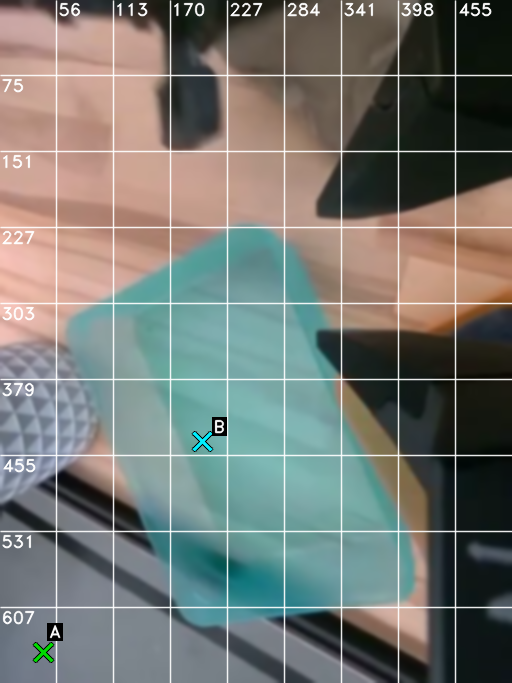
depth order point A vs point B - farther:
point A
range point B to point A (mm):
2185
